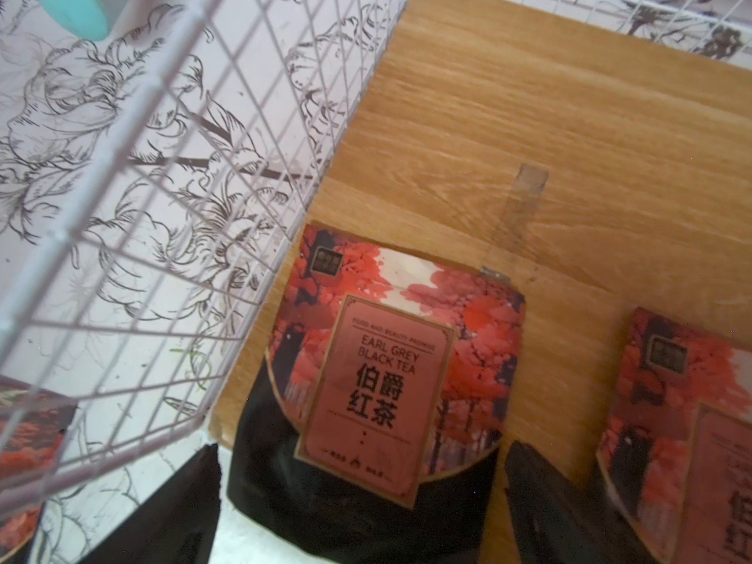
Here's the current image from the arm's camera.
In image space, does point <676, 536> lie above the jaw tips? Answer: no
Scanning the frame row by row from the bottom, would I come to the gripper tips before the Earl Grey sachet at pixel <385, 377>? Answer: yes
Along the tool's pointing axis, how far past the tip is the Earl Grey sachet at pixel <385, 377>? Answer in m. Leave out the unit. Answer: 0.019
